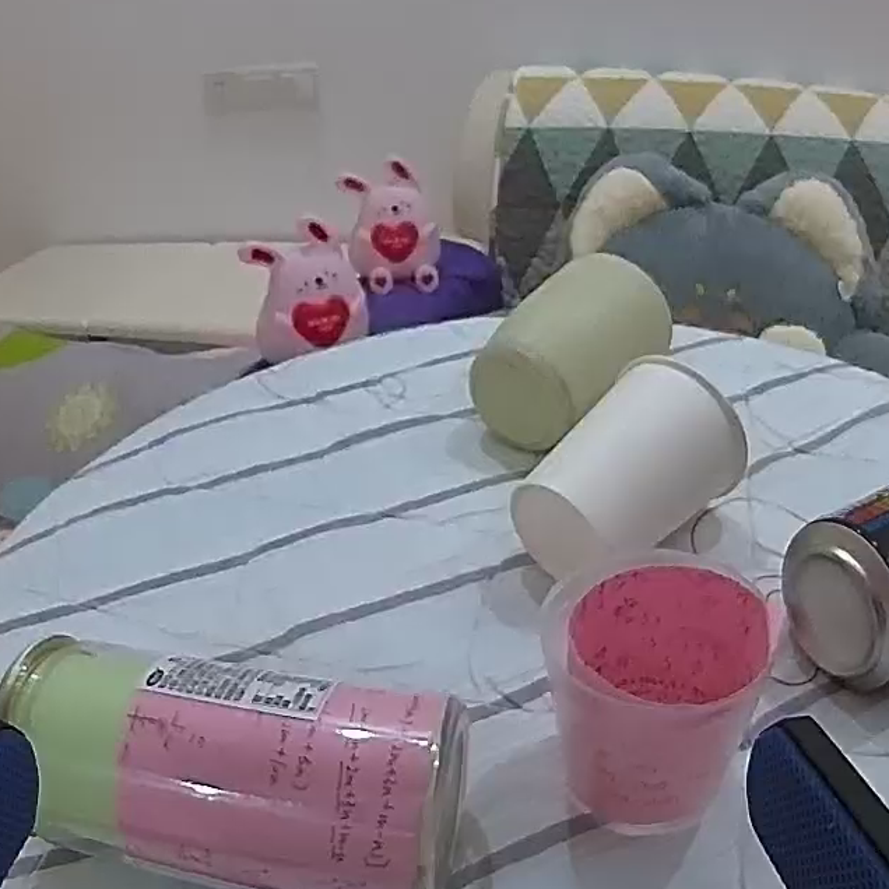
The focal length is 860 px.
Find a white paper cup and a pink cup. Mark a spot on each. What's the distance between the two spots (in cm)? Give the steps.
White paper cup: at (657, 449), depth: about 33.2 cm
Pink cup: at (657, 645), depth: about 24.5 cm
Difference in the image plane: about 6.7 cm
Depth difference = 33.2 - 24.5 = 8.7 cm
Straight-line distance = sqrt(difference in the image plane^2 + depth difference^2) = sqrt(6.7^2 + 8.7^2) = 11.0 cm
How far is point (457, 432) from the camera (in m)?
0.458
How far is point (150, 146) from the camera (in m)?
1.587
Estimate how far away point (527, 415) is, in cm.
42.5
